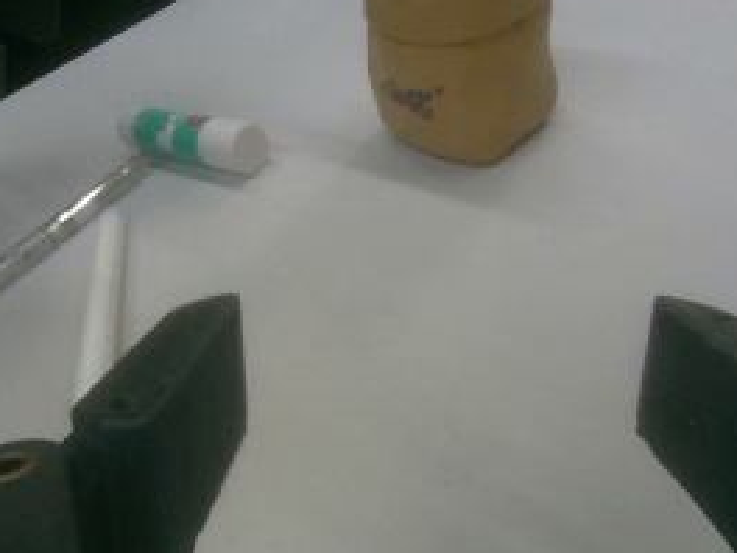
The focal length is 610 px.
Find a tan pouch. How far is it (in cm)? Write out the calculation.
Pixel: (467, 62)
Endpoints: (369, 60), (551, 60)
Size in the image = 551 − 369 = 182 px
Actual size ≈ 7.8 cm
Distance = focal length × actual size / size in the image = 610 × 7.8 / 182 = 26.1 cm
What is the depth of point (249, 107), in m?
0.37
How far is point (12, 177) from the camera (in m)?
0.37
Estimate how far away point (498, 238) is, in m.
0.24
